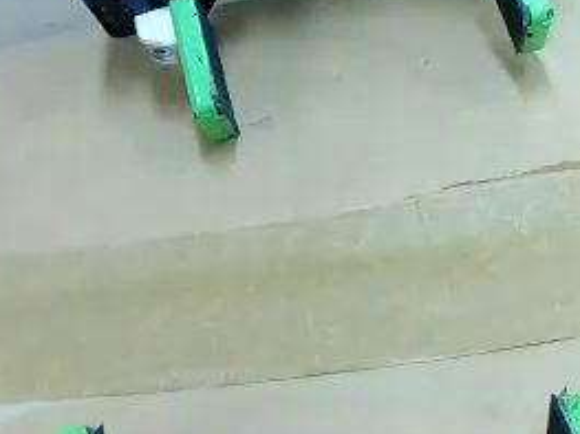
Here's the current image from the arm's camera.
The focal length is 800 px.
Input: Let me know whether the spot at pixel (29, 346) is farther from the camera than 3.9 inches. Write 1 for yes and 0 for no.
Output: 1
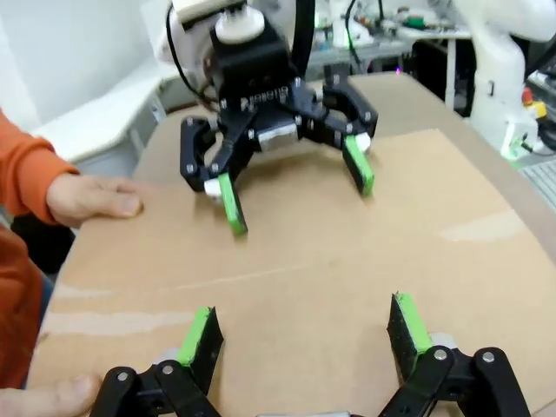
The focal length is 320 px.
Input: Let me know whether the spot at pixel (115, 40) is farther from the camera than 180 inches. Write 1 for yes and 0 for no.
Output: 0
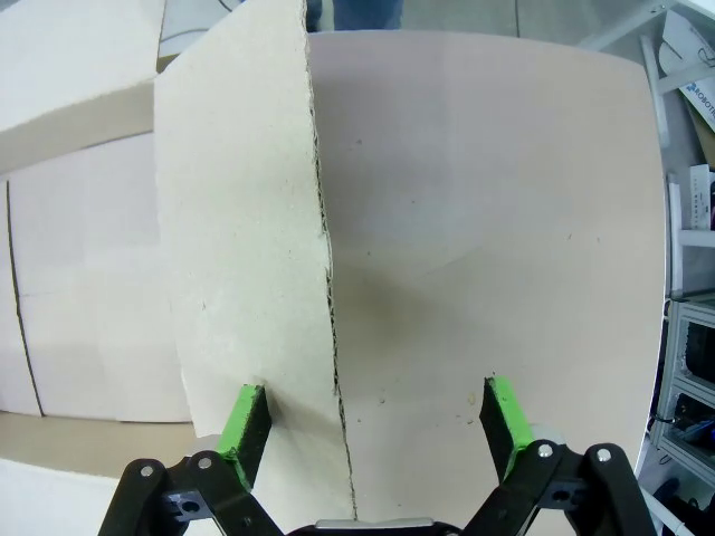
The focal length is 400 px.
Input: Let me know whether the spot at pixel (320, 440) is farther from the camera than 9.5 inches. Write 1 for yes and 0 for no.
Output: 0
